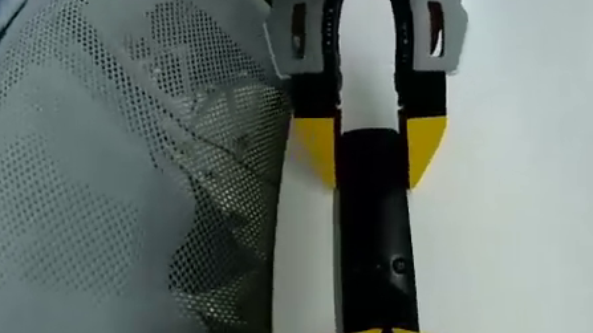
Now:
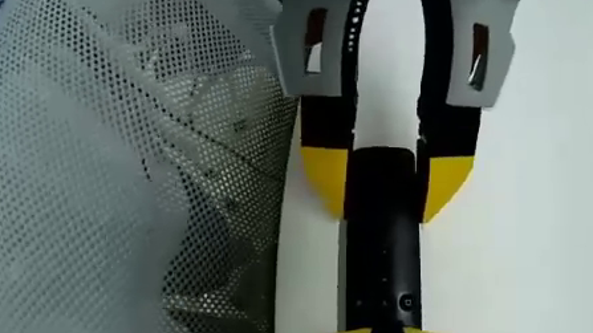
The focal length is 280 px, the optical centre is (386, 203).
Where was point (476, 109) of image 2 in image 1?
[441, 73]
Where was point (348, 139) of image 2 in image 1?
[334, 112]
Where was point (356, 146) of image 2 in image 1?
[344, 128]
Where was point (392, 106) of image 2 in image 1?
[374, 95]
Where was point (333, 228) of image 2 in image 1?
[327, 203]
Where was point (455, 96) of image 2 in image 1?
[420, 62]
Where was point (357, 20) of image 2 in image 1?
[332, 10]
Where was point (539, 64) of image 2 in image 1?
[514, 51]
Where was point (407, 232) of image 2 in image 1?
[392, 201]
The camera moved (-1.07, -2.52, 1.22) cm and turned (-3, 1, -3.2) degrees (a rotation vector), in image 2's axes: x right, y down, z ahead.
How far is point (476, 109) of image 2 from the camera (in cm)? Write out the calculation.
Match in image 1: (441, 73)
Lens distortion: too large to triangulate
Depth by eye ≈ 10.5 cm
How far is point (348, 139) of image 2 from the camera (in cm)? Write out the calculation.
Match in image 1: (334, 112)
Lens distortion: small
Without the rotation = (334, 112) rotated by (3, -1, 3.2) degrees = (334, 92)
Parallax in y = 92 - 139 = -47 px
Pixels from centre = 92 - 203 = -111 px
Depth = (focal length · move down - pixels from centre · move ahead) / parallax = (280 · (-2.52) - (-111) · 1.22) / (-47) = (-705.6 - (-135.42)) / (-47) = -570.18 / (-47) = 12.1 cm
